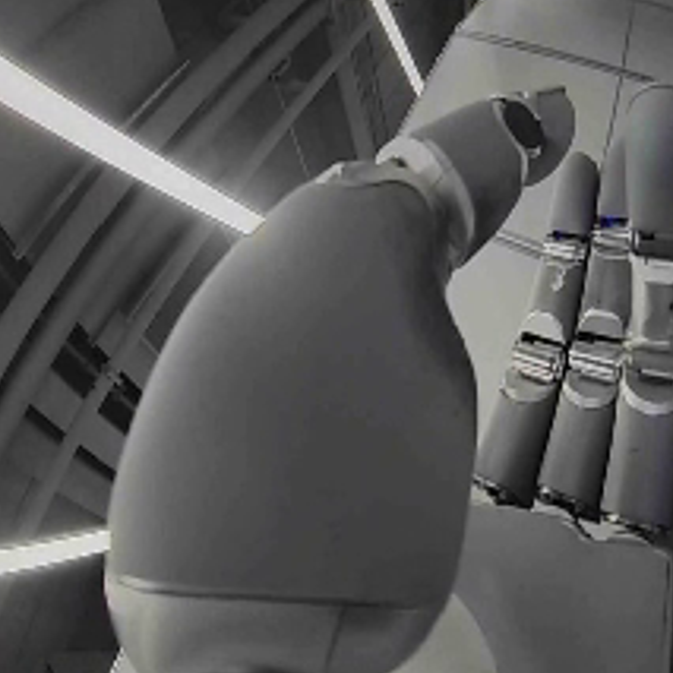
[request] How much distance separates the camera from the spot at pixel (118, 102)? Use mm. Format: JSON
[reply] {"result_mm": 1975}
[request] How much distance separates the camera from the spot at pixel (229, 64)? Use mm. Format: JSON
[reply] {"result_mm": 2107}
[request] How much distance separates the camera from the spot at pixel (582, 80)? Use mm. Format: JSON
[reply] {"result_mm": 1301}
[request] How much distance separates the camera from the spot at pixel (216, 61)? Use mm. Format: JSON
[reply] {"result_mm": 2048}
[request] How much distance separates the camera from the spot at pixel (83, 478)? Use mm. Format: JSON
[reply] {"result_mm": 2133}
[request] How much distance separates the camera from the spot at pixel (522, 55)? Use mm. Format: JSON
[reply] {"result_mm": 1487}
